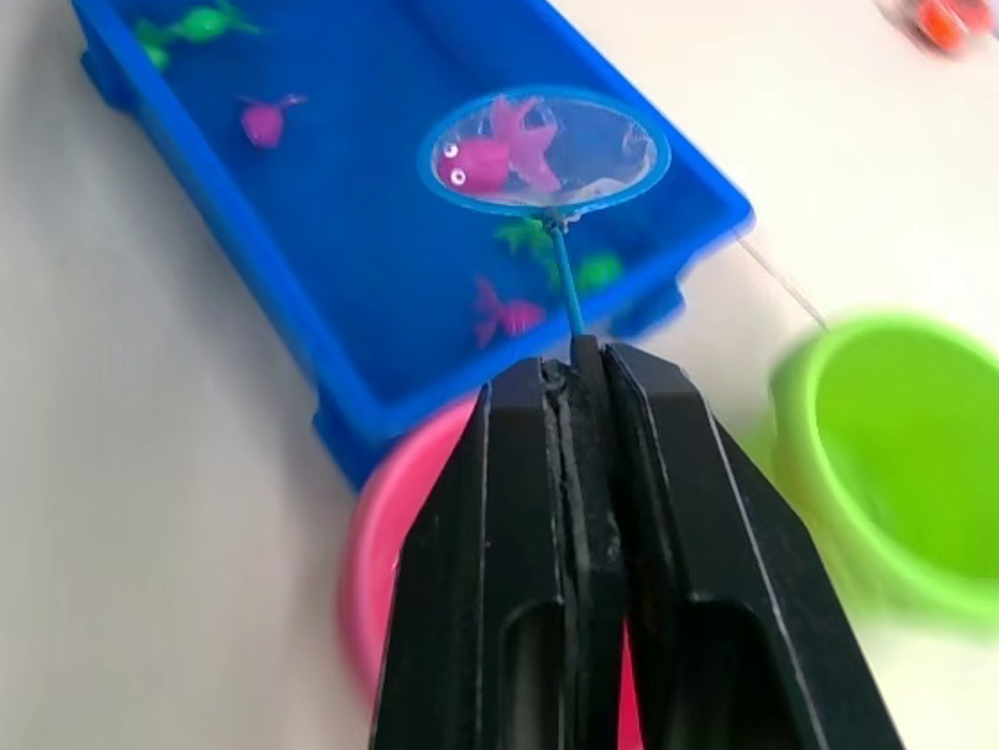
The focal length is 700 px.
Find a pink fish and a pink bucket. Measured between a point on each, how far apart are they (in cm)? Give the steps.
Pink fish: at (477, 163), depth ≈ 21.4 cm
Pink bucket: at (392, 498), depth ≈ 21.5 cm
Offset in the image plane ≈ 10.6 cm
Depth offset = 21.5 - 21.4 = 0.1 cm
Total distance = sqrt(offset in the image plane^2 + depth offset^2) = sqrt(10.6^2 + 0.1^2) = 10.6 cm
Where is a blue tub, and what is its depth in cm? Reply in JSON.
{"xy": [405, 24], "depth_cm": 40.1}
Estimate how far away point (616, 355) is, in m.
0.09
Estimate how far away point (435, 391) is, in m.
0.23
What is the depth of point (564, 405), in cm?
7.7
